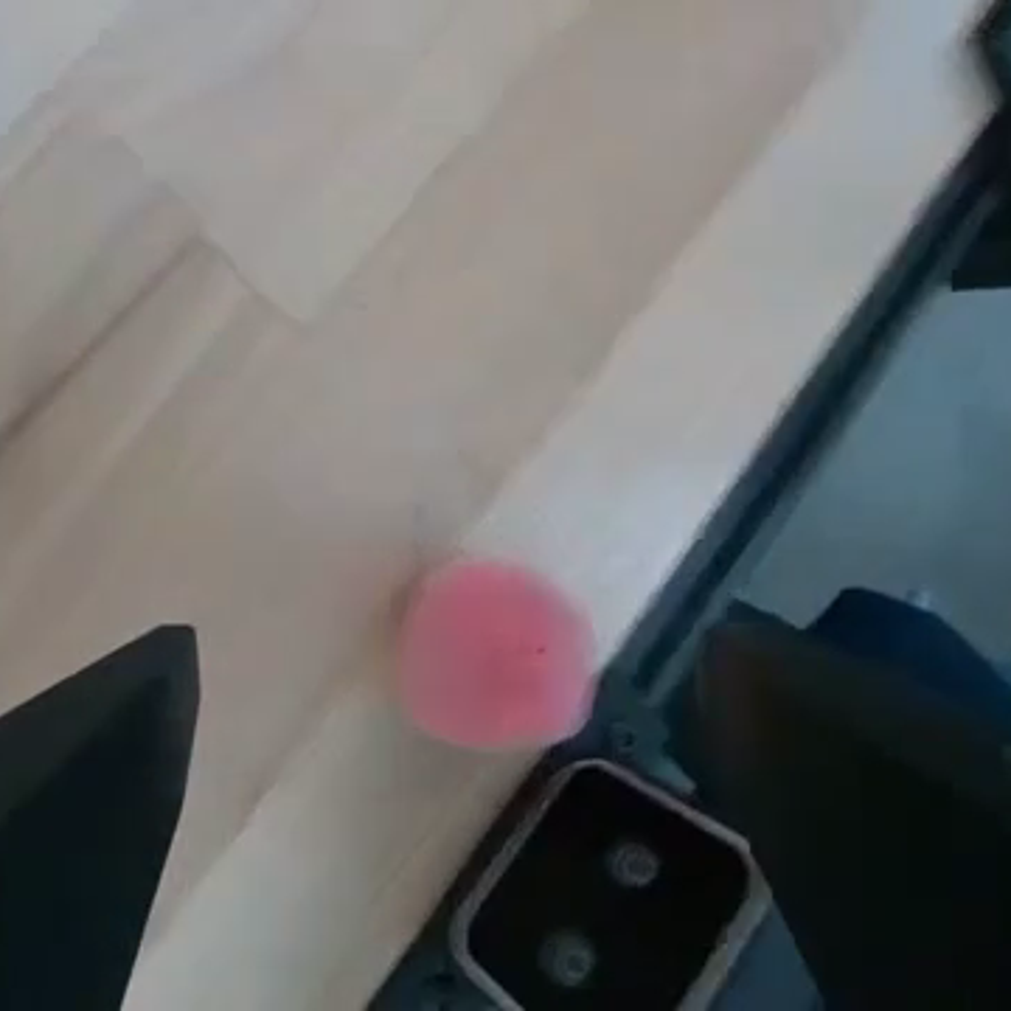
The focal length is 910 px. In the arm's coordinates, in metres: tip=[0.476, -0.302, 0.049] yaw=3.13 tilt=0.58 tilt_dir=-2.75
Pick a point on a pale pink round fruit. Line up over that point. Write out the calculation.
Pale pink round fruit: at (495, 636)
Going straight down, the gripper lands at: (300, 602)
Offset right in the picture ≈ 0.023 m
Offset up in the picture ≈ -0.004 m
Picture right, in the arm's axes = (cos(yaw), sin(yaw)) = (cos(3.13), sin(3.13)) = (-1.000, 0.012)
Picture up, in the arm's axes = (-sin(yaw), cos(yaw)) = (-0.012, -1.000)
Move = offset right × picture right + offset up × picture up = 0.023 × (-1.000, 0.012) + (-0.004) × (-0.012, -1.000) = (-0.023, 0.004) m
New position = tip + move = (0.476, -0.302) + (-0.023, 0.004) = (0.453, -0.298) m
Length of the move = √((-0.023)² + 0.004²) = 0.023 m
Lined up before moving (within 0.02 m)? 0.023 ≥ 0.02, so no
